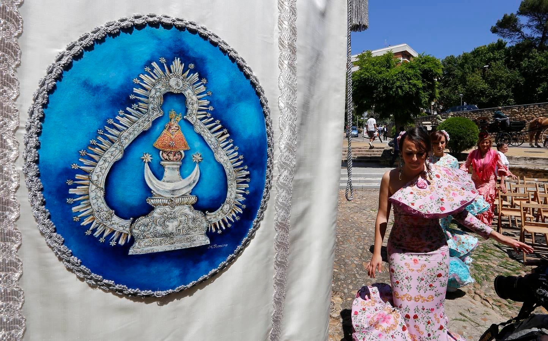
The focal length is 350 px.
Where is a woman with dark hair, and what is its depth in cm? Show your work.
Location: (453, 235)
Endpoints: (442, 130), (465, 284)
Apparent span = sqrt((465 - 442)^2 + (284 - 130)^2) = 156 px
Actual span: about 151.3 cm
Depth = focal length * actual span / apparent span = 350 * 151.3 / 156 = 339.5 cm
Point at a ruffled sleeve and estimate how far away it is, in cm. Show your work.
Location: (436, 193)
Endpoints: (391, 202), (474, 185)
Apparent span = sqrt((474 - 391)^2 + (202 - 185)^2) = 85 px
Actual span: about 53.7 cm
Depth = focal length * actual span / apparent span = 350 * 53.7 / 85 = 221.1 cm
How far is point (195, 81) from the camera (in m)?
1.27
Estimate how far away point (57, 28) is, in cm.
108.1
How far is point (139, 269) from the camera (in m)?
1.24
